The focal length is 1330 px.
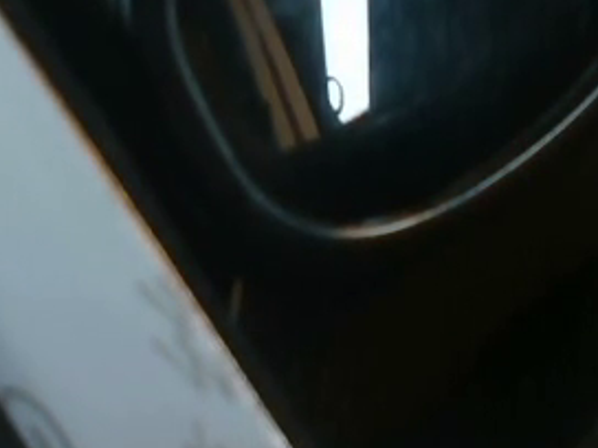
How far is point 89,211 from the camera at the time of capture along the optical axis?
0.230 feet

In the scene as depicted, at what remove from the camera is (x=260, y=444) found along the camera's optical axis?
2.74 inches

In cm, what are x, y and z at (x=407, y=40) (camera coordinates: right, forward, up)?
(0.8, 9.7, 1.3)

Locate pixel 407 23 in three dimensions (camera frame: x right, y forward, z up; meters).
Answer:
(0.008, 0.097, 0.015)

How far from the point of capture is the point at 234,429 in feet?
0.232

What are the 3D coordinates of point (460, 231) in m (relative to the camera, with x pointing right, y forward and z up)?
(0.012, 0.100, -0.001)

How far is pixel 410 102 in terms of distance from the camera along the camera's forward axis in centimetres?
9.8

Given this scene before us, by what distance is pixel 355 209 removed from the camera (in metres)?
0.095

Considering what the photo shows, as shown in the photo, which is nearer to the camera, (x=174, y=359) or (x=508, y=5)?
(x=174, y=359)

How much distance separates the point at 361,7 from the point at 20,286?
32 mm

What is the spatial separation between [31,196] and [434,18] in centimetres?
3.8

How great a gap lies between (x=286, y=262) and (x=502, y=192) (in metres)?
0.020

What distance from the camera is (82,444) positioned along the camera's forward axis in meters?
0.087

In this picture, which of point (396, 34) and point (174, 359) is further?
point (396, 34)

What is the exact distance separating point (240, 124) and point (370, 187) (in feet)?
0.041

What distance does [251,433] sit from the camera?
0.229 ft

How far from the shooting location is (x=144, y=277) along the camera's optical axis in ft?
0.228

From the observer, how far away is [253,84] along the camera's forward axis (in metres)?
0.088
